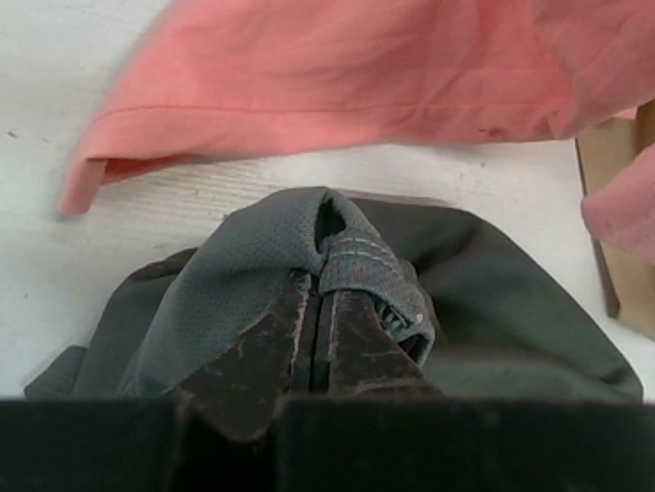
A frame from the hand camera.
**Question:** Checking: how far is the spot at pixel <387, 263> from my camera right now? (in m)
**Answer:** 0.137 m

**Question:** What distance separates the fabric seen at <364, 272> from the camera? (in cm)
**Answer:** 13.3 cm

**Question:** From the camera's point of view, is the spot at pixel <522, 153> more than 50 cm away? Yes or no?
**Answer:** no

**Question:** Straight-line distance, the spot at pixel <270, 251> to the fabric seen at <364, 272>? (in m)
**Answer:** 0.020 m

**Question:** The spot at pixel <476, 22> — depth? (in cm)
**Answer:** 31.8 cm

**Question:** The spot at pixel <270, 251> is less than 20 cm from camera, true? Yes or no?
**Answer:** yes

